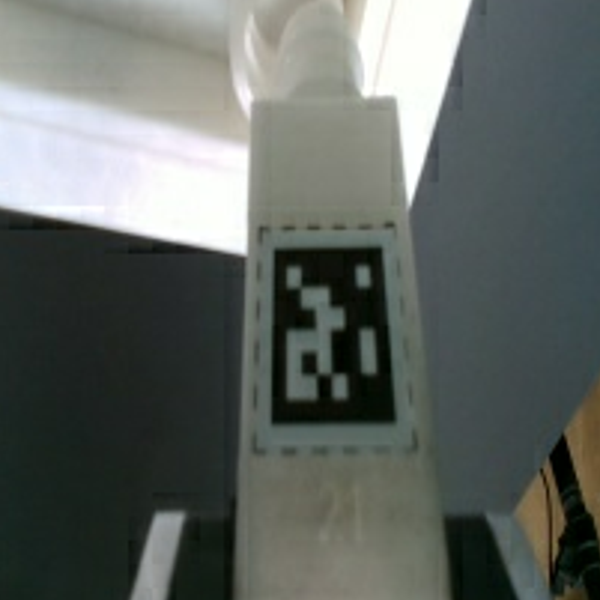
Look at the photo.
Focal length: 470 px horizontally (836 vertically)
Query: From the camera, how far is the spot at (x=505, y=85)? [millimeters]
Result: 177 mm
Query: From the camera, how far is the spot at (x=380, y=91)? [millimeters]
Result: 140 mm
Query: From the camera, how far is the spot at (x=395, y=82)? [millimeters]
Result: 139 mm
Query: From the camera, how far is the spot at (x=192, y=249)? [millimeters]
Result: 203 mm
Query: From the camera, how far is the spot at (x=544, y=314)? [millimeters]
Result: 234 mm
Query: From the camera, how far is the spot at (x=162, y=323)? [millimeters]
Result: 221 mm
